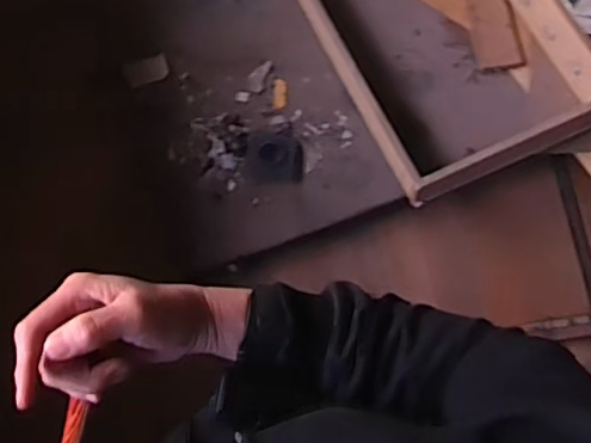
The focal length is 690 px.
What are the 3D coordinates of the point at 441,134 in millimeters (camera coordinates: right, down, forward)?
(300, -180, 1463)

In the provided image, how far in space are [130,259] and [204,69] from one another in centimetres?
43.9

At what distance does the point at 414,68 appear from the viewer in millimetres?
1467

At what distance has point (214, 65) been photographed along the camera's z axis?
4.840 ft

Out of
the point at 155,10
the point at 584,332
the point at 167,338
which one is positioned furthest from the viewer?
the point at 155,10

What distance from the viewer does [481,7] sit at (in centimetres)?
148.2

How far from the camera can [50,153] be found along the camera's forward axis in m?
1.362

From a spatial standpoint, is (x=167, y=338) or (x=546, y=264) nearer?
(x=167, y=338)

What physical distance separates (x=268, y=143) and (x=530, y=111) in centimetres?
52.2

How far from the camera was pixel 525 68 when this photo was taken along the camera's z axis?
4.651ft

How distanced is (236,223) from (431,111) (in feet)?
1.543

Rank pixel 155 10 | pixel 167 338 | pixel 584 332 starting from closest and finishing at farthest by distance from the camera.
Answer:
pixel 167 338, pixel 584 332, pixel 155 10

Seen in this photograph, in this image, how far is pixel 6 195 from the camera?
1285 millimetres

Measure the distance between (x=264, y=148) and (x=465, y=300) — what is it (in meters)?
0.512

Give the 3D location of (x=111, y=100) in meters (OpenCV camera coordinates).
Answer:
(-0.387, -0.254, 1.438)

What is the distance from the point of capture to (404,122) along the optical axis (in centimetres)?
148.5

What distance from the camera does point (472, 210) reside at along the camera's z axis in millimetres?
1457

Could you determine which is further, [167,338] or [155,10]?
[155,10]

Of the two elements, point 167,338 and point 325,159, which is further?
point 325,159

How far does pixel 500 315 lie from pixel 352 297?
1.044 m

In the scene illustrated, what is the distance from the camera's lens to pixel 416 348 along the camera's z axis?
1.423 feet

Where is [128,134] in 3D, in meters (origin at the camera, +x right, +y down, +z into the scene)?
(-0.348, -0.181, 1.423)

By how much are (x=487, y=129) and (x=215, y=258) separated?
24.12 inches
